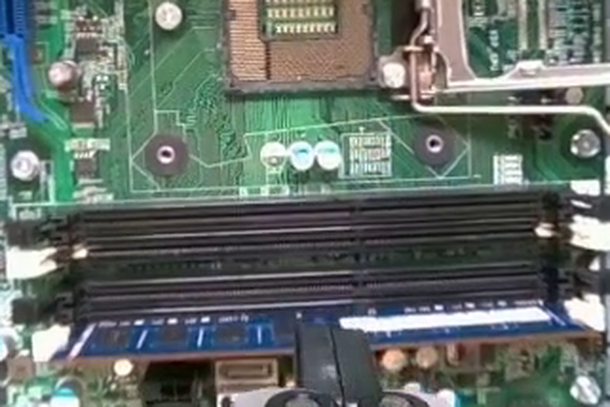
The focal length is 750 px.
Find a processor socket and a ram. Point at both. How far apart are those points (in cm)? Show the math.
Processor socket: at (285, 10), depth ≈ 20.5 cm
Ram: at (238, 333), depth ≈ 19.6 cm
Difference across the image ≈ 8.7 cm
Depth difference = 20.5 - 19.6 = 0.9 cm
Total distance = sqrt(difference across the image^2 + depth difference^2) = sqrt(8.7^2 + 0.9^2) = 8.7 cm
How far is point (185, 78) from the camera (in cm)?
20.7
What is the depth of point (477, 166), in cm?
21.1
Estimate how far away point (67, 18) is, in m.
0.204
